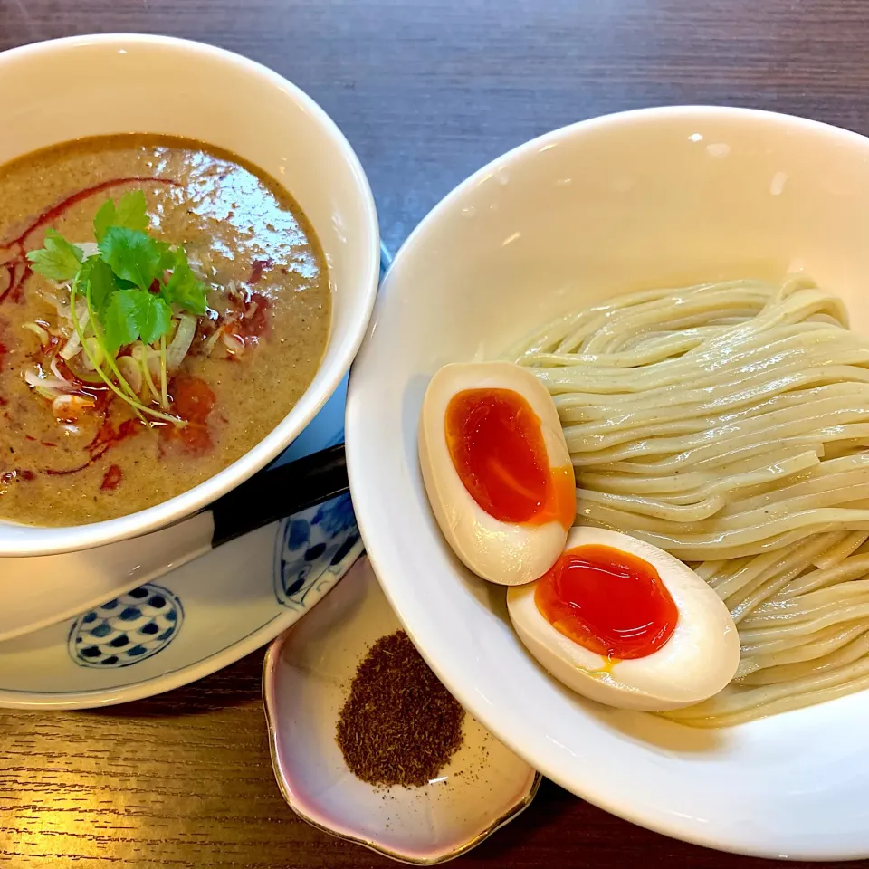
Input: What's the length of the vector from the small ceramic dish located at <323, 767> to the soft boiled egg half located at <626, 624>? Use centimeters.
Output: 9.6
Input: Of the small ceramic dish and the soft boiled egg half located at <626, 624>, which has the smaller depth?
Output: soft boiled egg half
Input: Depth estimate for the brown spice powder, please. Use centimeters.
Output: 28.4
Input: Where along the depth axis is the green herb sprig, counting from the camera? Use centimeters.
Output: 24.7
